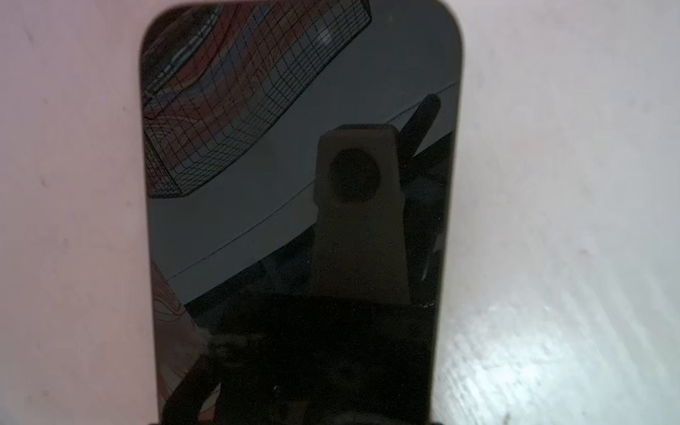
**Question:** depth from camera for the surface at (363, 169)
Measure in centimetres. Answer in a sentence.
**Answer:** Looking through the camera, the surface at (363, 169) is about 8.5 cm away.

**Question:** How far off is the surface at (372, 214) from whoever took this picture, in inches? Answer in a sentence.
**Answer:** The range from the camera to the surface at (372, 214) is 3.4 in.

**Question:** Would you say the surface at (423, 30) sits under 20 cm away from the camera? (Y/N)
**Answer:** Y

